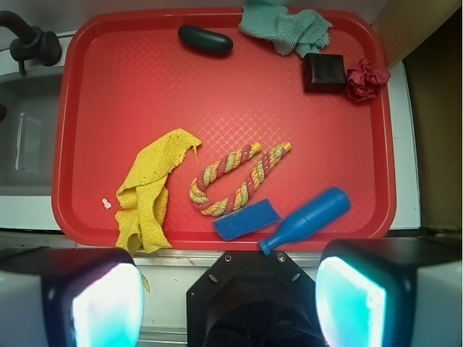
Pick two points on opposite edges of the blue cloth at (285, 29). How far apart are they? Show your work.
Physical size ≈ 11.8 cm
Edges: (241, 20), (329, 39)
Size in the image = √((329 - 241)² + (39 - 20)²) = 90 px
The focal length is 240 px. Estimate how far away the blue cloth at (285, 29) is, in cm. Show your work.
Depth = focal length × physical size / size in the image = 240 × 11.8 / 90 = 31.5 cm
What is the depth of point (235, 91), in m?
0.316
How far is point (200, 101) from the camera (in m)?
0.315
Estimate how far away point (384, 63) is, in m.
0.292
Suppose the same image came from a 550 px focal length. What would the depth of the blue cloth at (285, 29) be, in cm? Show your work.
Depth = focal length × physical size / size in the image = 550 × 11.8 / 90 = 72.1 cm
